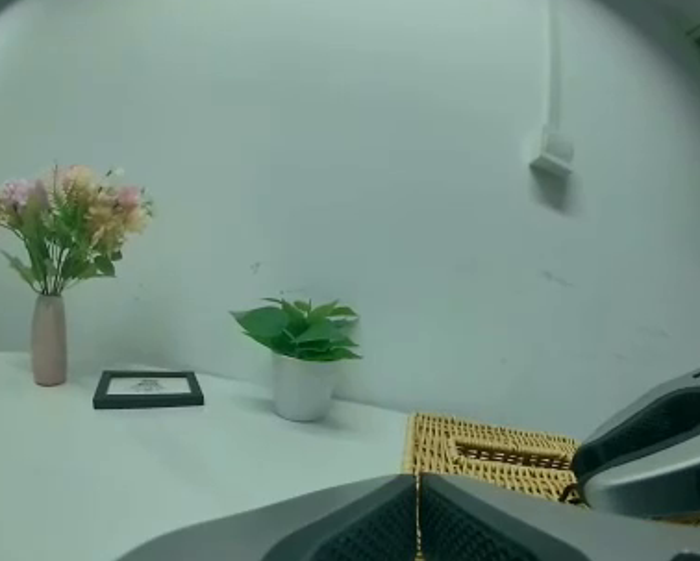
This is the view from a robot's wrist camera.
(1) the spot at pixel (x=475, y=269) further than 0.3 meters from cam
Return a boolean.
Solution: true
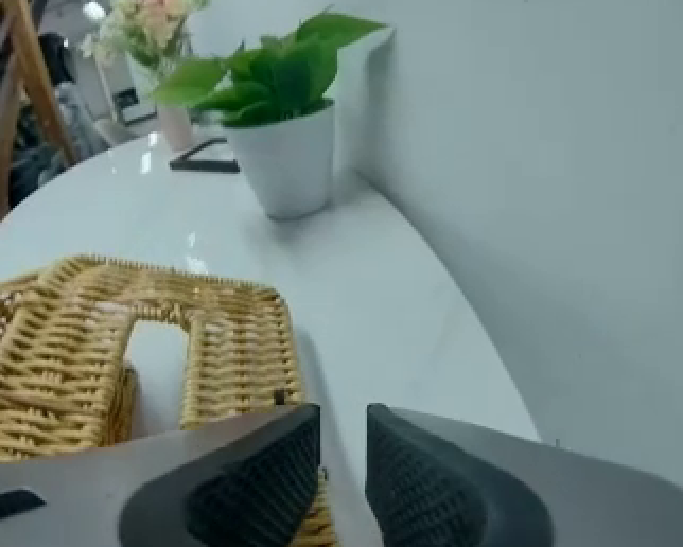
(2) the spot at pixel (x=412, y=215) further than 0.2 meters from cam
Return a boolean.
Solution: true
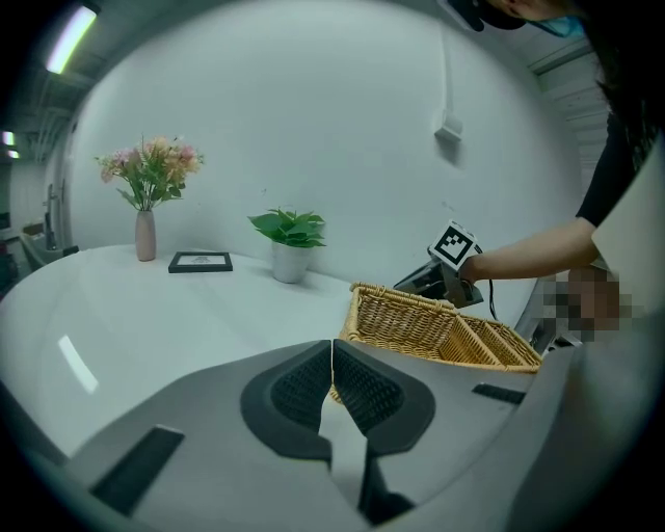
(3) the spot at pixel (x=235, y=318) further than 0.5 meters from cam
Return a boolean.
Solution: false
